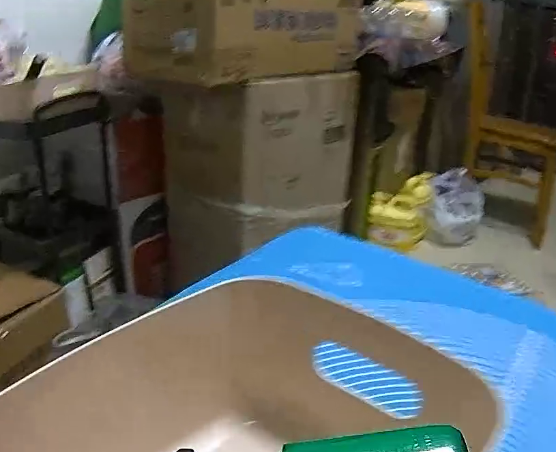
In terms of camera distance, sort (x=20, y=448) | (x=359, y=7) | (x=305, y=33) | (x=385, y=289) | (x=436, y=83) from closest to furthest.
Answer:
(x=20, y=448)
(x=385, y=289)
(x=305, y=33)
(x=359, y=7)
(x=436, y=83)

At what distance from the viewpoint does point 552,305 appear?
142.5cm

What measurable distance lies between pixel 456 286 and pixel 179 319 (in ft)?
1.239

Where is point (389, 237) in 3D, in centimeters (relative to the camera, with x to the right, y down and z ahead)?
(33.6, 3.0, 153.2)

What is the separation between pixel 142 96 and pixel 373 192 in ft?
2.492

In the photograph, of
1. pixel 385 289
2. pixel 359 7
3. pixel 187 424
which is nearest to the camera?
pixel 187 424

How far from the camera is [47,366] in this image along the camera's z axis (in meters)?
0.243

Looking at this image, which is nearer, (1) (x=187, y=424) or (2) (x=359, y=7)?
(1) (x=187, y=424)

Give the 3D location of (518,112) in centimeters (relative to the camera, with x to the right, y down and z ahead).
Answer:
(138.8, -74.0, 276.0)

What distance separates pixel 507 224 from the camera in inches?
79.53

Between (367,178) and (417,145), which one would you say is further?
(417,145)

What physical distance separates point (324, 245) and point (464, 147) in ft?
4.808

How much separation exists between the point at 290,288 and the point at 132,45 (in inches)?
31.87

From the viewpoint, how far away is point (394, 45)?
1201 mm

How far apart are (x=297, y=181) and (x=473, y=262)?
0.843 metres

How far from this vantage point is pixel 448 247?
1750mm

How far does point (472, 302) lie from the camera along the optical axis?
53.8 centimetres

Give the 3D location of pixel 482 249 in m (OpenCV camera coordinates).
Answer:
(0.741, 0.065, 1.759)

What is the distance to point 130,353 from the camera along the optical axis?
0.937ft

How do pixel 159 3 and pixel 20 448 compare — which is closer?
pixel 20 448

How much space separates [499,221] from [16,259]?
5.949 ft

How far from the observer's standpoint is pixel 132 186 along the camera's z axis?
1134 mm

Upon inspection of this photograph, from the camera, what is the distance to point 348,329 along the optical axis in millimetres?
307
